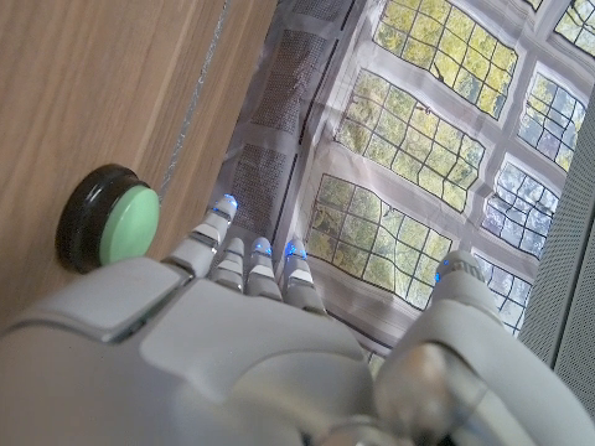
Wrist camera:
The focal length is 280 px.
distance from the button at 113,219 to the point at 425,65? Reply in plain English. The distance is about 67.0 cm.
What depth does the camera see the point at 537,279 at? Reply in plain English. That's 128.5 cm.
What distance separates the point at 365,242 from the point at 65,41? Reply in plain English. 50.0 cm
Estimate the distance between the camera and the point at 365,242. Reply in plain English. Close to 55.8 cm.
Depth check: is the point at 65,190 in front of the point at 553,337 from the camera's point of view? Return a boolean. True
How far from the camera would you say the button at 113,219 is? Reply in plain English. 20.1 cm from the camera.
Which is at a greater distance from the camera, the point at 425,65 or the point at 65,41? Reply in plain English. The point at 425,65, I'd say.
